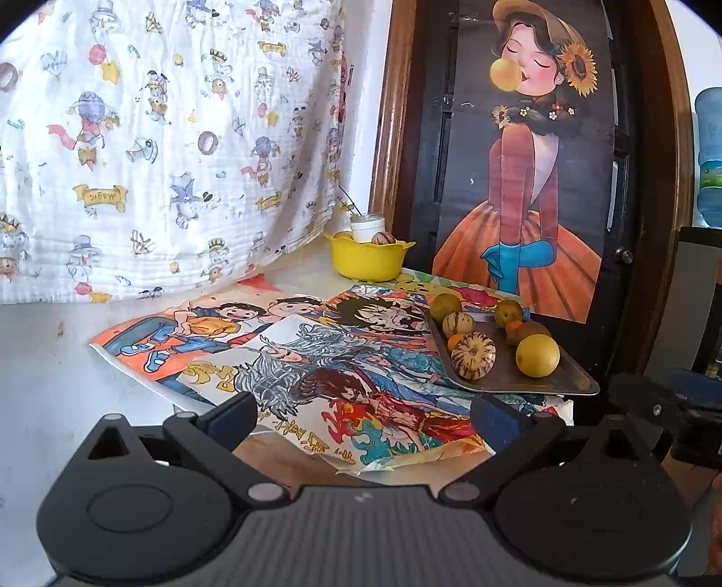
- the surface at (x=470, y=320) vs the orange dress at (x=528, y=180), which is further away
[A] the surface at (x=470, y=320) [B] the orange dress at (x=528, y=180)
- [B]
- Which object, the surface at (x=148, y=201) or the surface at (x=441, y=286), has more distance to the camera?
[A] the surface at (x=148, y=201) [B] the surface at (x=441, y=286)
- [B]
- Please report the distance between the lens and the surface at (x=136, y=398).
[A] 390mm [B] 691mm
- [A]
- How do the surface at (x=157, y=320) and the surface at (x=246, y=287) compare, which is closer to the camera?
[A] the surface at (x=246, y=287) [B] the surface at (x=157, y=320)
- [B]
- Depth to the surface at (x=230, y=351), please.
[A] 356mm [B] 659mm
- [A]
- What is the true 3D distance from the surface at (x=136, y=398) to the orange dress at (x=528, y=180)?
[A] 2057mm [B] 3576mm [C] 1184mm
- [C]
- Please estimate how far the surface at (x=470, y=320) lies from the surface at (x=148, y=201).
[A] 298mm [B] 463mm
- [B]
